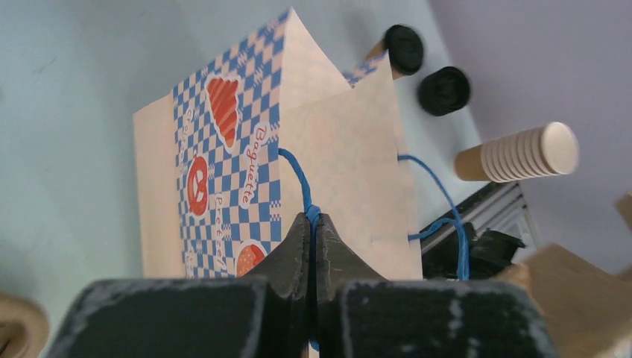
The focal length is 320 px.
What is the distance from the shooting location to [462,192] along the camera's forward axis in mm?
709

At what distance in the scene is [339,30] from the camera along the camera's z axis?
0.605 meters

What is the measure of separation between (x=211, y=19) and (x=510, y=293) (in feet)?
1.850

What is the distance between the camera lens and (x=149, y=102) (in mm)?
443

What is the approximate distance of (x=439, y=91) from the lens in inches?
25.12

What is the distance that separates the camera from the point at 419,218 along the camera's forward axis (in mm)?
643

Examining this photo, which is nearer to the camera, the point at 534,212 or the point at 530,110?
the point at 530,110

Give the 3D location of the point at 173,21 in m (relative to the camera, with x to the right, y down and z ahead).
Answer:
(-0.214, -0.235, 0.470)

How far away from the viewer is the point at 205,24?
49.0 cm

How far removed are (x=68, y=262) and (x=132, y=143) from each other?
163 mm

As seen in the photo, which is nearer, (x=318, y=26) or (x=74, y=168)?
(x=74, y=168)

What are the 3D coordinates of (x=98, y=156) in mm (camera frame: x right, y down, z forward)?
(-282, -30, 408)

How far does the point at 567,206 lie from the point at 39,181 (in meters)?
0.969

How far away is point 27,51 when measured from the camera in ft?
1.273

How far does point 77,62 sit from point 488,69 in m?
0.795

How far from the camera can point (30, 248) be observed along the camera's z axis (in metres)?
0.368

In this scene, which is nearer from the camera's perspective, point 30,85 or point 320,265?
point 320,265
